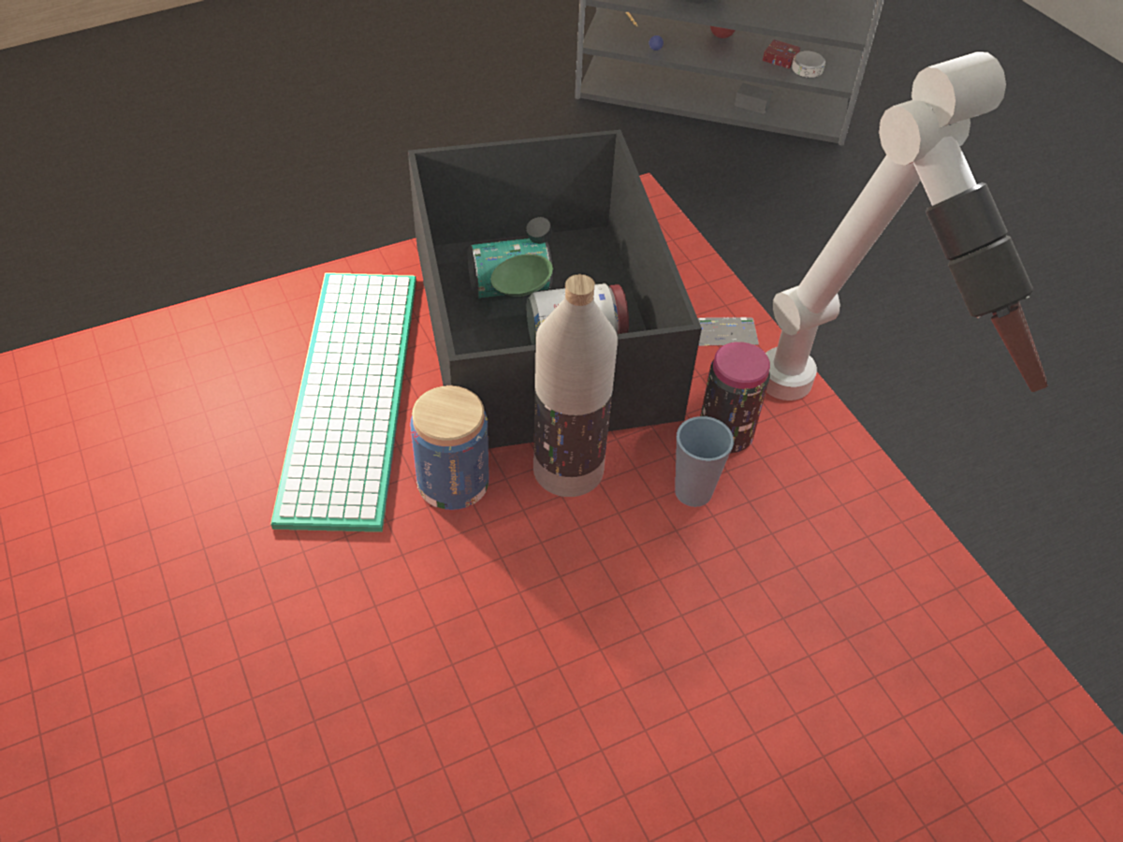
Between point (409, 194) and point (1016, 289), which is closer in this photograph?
point (1016, 289)

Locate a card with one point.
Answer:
[727, 331]

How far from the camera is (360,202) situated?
2.786 m

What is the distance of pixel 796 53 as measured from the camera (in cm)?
297.2

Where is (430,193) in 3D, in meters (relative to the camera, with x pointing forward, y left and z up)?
(1.530, 0.185, 0.323)

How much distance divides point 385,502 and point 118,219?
178.8 centimetres

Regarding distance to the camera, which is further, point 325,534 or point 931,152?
point 325,534

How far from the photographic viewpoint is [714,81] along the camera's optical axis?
10.382ft

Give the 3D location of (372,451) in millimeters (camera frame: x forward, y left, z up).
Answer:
(1334, 233, -38)

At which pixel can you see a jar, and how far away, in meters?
(737, 390), 1.279 meters

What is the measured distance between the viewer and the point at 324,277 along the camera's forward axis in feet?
5.106

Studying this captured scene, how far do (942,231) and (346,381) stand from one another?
29.87 inches

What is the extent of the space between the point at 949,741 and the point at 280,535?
77.7 centimetres

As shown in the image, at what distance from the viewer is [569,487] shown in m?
1.307

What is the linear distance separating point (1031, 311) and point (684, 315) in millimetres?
1635

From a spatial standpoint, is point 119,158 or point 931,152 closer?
point 931,152

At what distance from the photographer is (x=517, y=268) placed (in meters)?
1.479

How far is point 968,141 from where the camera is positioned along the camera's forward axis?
9.992 feet

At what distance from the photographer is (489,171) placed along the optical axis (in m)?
1.523
